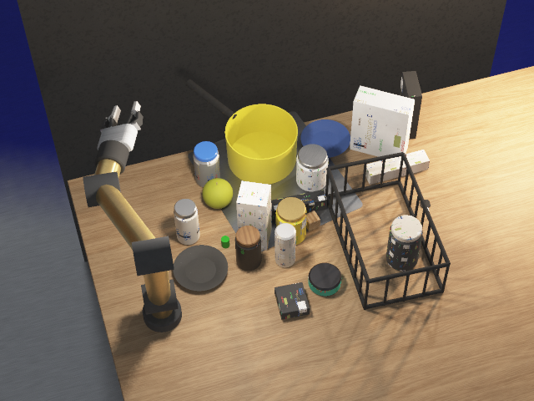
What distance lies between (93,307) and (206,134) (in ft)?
2.456

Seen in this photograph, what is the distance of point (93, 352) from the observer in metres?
3.647

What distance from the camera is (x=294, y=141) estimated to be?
294.8 cm

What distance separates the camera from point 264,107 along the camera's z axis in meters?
3.036

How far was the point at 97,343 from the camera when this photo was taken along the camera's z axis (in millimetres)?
3668

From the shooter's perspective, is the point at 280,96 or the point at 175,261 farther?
the point at 280,96

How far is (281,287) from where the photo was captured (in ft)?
9.084

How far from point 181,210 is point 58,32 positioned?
25.25 inches

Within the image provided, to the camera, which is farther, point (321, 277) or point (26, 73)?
point (26, 73)

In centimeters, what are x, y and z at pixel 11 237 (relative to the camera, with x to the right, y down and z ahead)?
(-92.8, 13.5, 393.4)

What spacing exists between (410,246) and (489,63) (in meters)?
1.187

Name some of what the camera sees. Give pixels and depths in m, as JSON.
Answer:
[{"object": "jar", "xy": [206, 162], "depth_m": 2.911}]

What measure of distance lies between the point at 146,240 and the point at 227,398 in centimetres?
50.3

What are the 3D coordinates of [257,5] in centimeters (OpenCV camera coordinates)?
(-2.8, -56.6, 315.0)

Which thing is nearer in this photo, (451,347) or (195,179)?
(451,347)

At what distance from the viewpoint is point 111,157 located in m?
2.582

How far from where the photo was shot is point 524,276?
2819mm

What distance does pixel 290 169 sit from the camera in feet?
9.900
